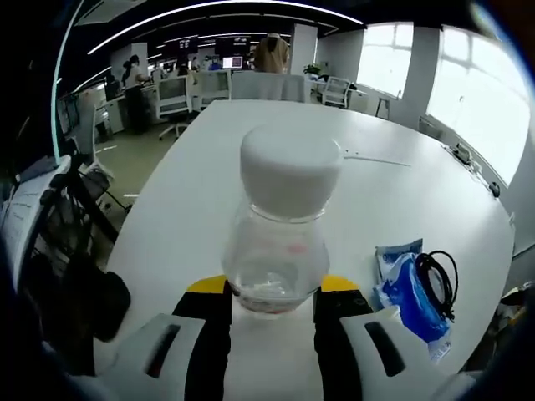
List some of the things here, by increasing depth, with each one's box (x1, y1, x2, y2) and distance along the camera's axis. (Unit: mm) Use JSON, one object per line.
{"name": "blue plastic packet", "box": [375, 239, 423, 279], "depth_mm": 193}
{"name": "office chair", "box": [232, 71, 286, 100], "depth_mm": 853}
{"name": "office chair", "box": [281, 75, 307, 103], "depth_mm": 893}
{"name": "office chair", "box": [156, 76, 192, 140], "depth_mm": 1747}
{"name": "brown jacket", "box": [254, 38, 289, 74], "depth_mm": 1943}
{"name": "office chair", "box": [196, 70, 232, 111], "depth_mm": 1981}
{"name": "computer monitor", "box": [223, 56, 243, 69], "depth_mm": 2429}
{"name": "office chair", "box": [321, 76, 350, 109], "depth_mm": 2697}
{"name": "green potted plant", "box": [303, 63, 321, 79], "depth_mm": 2814}

